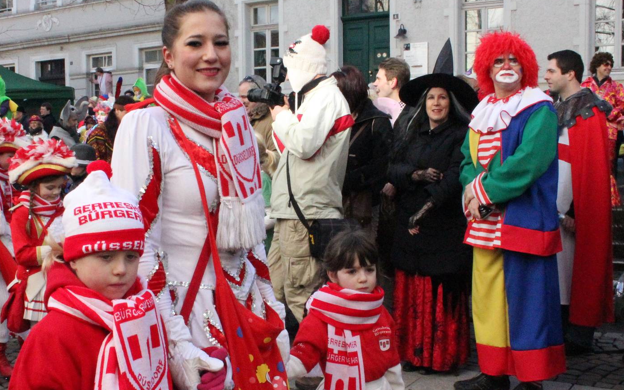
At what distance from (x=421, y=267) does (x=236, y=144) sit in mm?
2964

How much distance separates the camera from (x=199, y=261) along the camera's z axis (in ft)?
8.37

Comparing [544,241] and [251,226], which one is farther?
[544,241]

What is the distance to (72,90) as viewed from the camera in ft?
61.8

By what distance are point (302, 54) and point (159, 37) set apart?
694 inches

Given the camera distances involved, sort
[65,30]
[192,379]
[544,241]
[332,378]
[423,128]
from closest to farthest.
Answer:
[192,379]
[332,378]
[544,241]
[423,128]
[65,30]

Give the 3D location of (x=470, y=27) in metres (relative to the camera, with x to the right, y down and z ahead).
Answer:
(3.37, -3.58, 17.15)

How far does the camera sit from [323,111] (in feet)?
17.5

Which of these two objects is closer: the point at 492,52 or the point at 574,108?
the point at 492,52

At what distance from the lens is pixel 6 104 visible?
12.7 m

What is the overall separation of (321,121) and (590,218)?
2.02 meters

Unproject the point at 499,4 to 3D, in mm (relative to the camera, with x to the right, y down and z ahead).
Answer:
(3862, -3946, 16672)

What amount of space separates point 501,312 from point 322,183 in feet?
4.74

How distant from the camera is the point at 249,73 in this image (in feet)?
66.0

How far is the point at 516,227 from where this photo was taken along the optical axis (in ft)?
15.7

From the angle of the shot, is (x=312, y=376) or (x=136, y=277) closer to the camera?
(x=136, y=277)

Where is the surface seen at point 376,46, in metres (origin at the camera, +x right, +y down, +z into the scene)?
(1.48, -3.42, 18.32)

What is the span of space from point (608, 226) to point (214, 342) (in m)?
3.98

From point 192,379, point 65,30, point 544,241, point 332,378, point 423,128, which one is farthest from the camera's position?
point 65,30

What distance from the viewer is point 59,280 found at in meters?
2.27

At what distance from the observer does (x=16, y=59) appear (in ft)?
84.9

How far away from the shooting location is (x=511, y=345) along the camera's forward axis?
4807 millimetres

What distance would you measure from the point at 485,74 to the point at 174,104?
2966 mm
